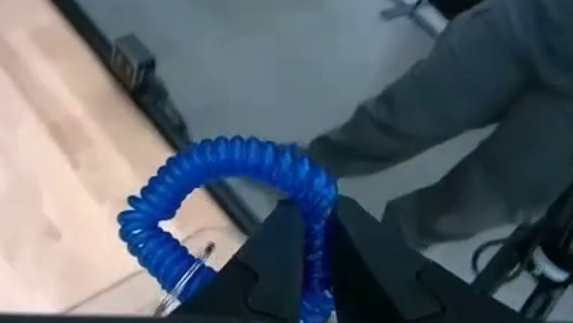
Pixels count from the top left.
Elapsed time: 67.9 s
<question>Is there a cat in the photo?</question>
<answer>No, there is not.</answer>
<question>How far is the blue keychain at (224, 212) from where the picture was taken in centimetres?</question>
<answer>Approximately 50.5 cm.</answer>
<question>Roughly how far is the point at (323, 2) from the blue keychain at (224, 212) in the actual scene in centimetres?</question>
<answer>Approximately 185.6 cm.</answer>
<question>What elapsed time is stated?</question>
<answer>The stated elapsed time is 67.9 seconds.</answer>
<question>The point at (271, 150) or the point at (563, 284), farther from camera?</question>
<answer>The point at (563, 284) sits farther back.</answer>
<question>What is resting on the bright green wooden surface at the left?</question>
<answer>The wooden surface at the left is not bright green; it is a light, natural wood colour.</answer>
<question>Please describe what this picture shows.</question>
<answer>A dark gripper holds a coiled plastic cord with a metal ring beside a light wooden surface, with a person's trousered legs visible in the background.</answer>
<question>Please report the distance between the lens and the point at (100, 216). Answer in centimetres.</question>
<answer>The depth is 46.0 cm.</answer>
